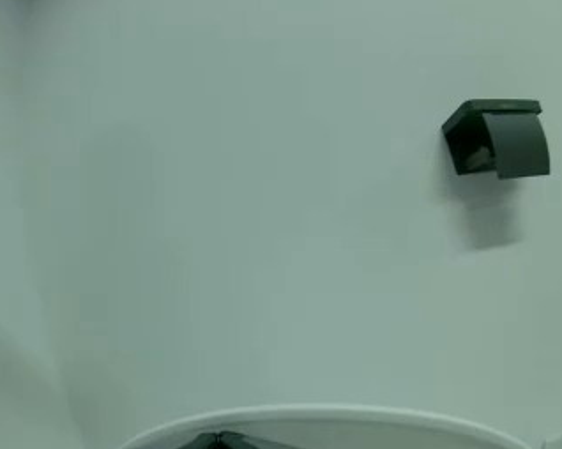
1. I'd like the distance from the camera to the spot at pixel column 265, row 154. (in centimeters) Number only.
53.3
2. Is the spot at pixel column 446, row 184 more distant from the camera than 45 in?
nope
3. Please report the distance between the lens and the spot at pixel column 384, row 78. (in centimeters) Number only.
53.6
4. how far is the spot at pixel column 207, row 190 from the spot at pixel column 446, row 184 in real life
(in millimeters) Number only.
455
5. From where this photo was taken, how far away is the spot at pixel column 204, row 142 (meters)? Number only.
0.549
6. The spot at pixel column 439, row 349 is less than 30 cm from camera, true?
nope
